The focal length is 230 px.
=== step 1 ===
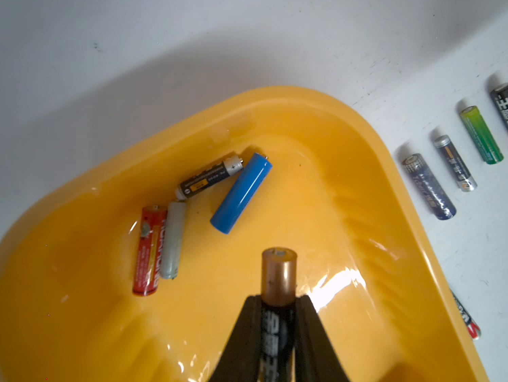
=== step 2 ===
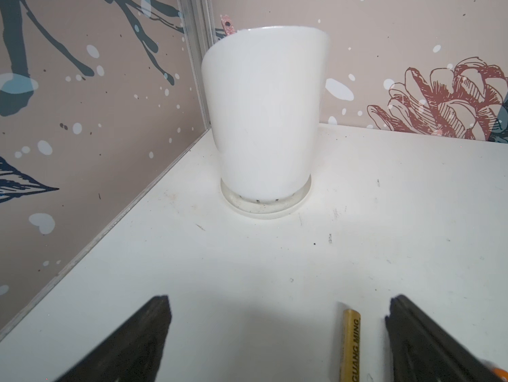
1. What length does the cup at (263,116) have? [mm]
about 176mm
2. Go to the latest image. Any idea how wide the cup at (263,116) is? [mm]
about 109mm
